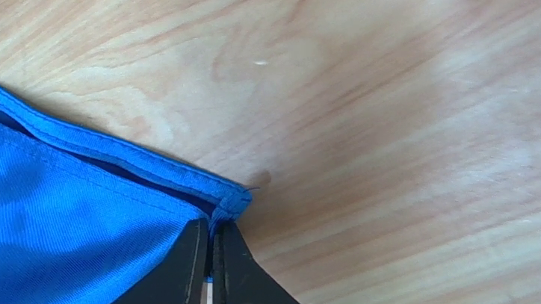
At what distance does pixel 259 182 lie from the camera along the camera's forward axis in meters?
0.148

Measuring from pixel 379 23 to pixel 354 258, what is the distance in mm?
67

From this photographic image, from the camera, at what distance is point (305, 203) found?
146mm

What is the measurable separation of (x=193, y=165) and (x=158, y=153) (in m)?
0.013

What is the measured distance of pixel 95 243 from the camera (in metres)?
0.161

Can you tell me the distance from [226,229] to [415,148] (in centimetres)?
5.6

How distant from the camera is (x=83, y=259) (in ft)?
0.535

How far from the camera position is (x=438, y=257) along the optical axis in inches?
5.52

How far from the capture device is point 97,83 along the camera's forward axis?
0.508 ft

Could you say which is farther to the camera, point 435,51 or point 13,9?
point 13,9

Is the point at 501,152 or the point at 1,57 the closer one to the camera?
the point at 501,152

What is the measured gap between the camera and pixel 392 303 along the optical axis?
14.4 centimetres

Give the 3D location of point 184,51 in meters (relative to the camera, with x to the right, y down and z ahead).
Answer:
(-0.027, -0.031, 0.147)

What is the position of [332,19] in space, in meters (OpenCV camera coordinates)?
(0.017, -0.036, 0.138)

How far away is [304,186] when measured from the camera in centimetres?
14.5

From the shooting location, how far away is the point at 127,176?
15.6 centimetres

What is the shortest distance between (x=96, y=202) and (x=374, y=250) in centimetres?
9.1

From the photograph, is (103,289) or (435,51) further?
(103,289)

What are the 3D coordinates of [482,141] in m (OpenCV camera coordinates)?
(0.055, -0.002, 0.134)

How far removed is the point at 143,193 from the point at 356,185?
2.66 inches

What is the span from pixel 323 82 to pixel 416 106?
2.6 centimetres
